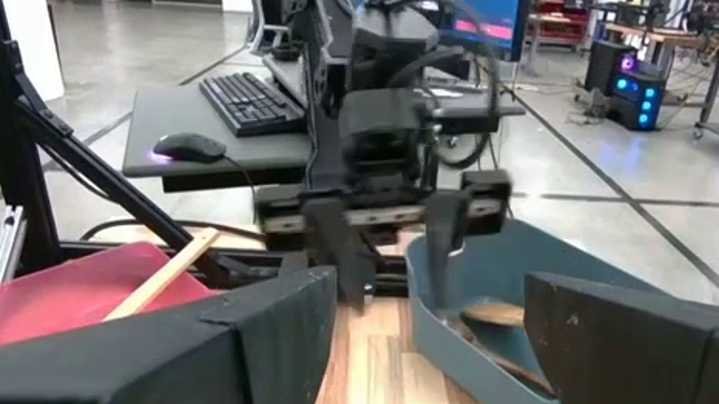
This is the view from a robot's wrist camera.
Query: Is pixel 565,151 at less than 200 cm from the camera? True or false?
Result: false
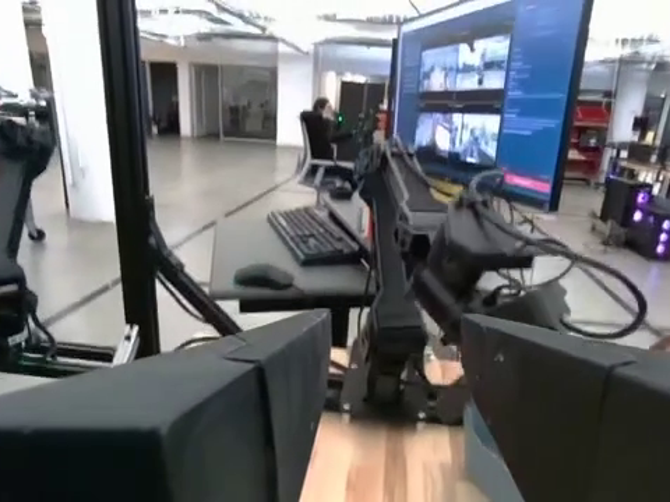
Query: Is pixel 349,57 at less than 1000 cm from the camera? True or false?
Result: true
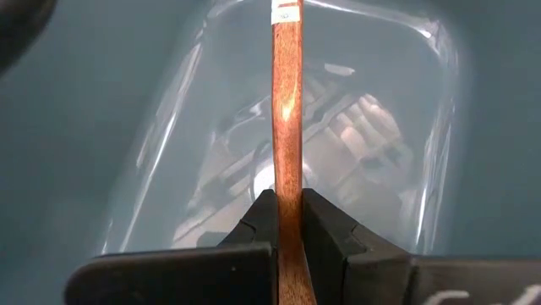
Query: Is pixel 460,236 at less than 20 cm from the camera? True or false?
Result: true
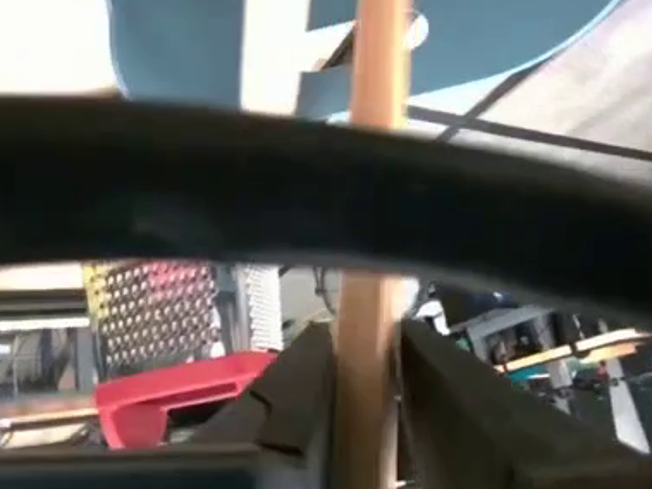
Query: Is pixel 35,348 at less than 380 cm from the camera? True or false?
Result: true
